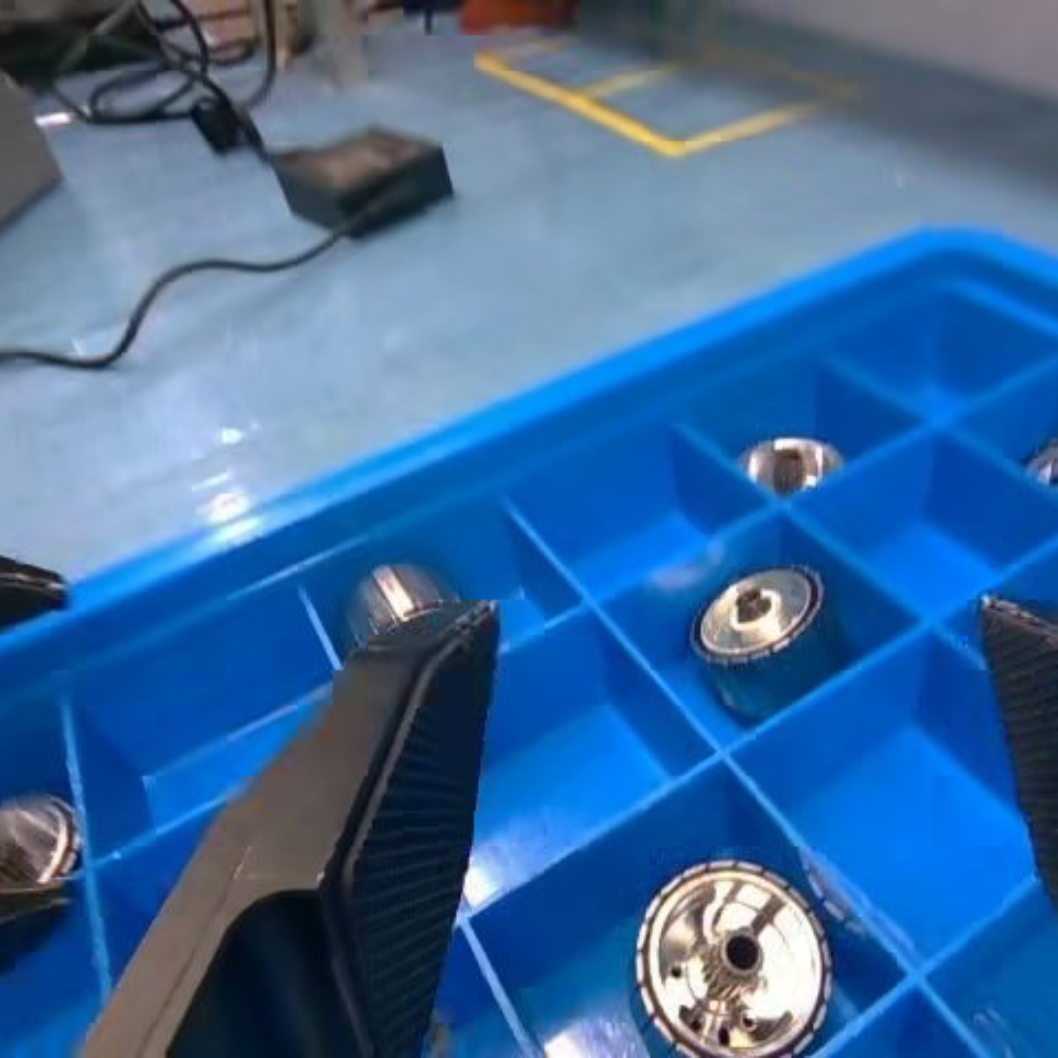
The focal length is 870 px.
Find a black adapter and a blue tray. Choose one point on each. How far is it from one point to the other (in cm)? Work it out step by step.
Black adapter: pixel (353, 186), depth ≈ 45.1 cm
Blue tray: pixel (898, 353), depth ≈ 29.2 cm
Gap in the image plane ≈ 26.3 cm
Depth gap = 45.1 - 29.2 = 15.9 cm
Total distance = sqrt(gap in the image plane^2 + depth gap^2) = sqrt(26.3^2 + 15.9^2) = 30.7 cm
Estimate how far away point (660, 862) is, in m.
0.178
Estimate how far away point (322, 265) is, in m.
0.445
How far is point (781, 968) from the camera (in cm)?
15.5
